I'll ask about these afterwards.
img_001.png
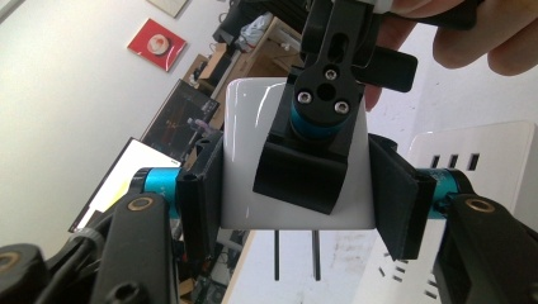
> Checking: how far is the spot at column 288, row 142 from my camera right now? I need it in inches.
It's about 2.9 inches away.
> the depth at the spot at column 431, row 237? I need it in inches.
Roughly 7.0 inches from the viewpoint.
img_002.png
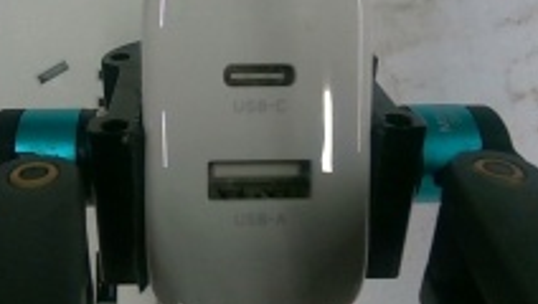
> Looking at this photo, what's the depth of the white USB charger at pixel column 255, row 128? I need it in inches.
I'd say 3.4 inches.
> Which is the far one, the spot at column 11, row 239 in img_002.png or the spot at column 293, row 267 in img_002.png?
It's the spot at column 293, row 267 in img_002.png.
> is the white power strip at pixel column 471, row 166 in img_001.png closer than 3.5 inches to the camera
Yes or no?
no
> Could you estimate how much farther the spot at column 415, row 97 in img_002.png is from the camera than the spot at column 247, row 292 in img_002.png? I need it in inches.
Depth difference is 2.8 inches.
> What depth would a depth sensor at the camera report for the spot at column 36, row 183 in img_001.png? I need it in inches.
Its depth is about 94.9 inches.
